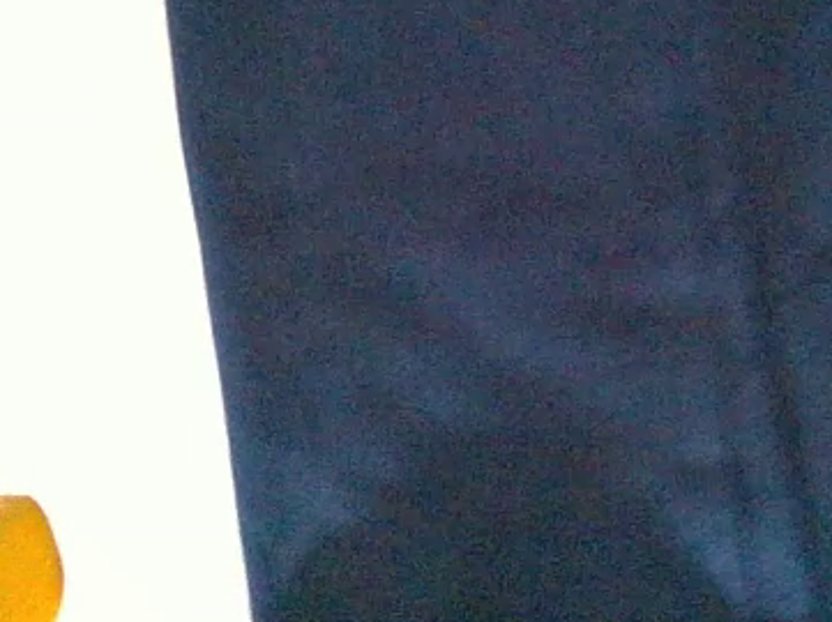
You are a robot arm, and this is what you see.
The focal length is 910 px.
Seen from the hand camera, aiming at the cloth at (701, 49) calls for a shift up.
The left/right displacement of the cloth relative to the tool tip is 4.3 centimetres to the right.
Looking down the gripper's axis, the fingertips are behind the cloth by 12.2 centimetres.
